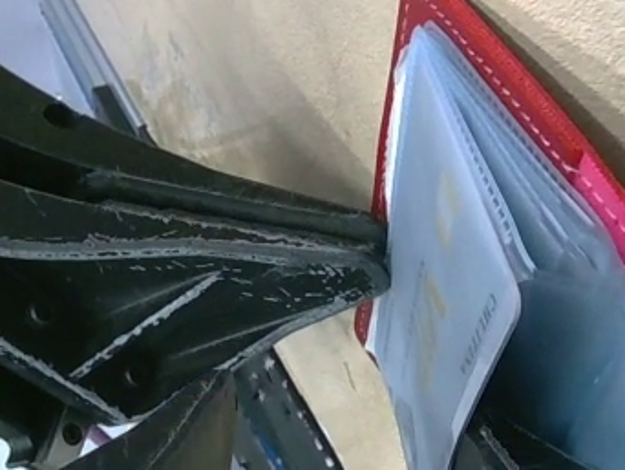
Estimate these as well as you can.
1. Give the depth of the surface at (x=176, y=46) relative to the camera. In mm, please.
295 mm
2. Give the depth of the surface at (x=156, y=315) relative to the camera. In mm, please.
170 mm
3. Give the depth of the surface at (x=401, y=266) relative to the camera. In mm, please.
149 mm
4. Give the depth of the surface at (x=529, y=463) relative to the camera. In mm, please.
90 mm
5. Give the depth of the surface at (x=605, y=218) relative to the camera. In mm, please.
96 mm
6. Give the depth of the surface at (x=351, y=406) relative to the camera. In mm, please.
228 mm
